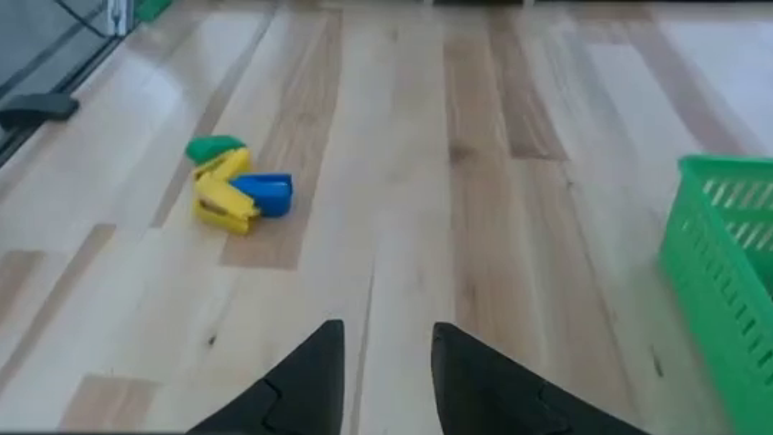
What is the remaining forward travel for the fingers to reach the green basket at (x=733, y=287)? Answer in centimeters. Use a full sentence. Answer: The gripper's remaining advance to be level with the green basket at (x=733, y=287) is 7.9cm.
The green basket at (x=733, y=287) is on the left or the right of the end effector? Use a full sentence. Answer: Relative to the end effector, the green basket at (x=733, y=287) falls on the right.
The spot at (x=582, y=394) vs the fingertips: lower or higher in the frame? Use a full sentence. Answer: The spot at (x=582, y=394) is lower in the frame.
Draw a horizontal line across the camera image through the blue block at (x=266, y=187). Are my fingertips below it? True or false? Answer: True.
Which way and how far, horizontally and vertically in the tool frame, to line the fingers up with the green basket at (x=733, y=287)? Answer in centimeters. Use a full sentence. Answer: The in-plane displacement from the gripper axis to the green basket at (x=733, y=287) amounts to 14.8cm to the right and 2.2cm down.
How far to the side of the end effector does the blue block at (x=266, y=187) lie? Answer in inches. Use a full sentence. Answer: The sideways correction needed to align the end effector with the blue block at (x=266, y=187) is 2.3in to the left.
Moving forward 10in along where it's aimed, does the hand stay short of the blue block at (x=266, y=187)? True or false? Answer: false
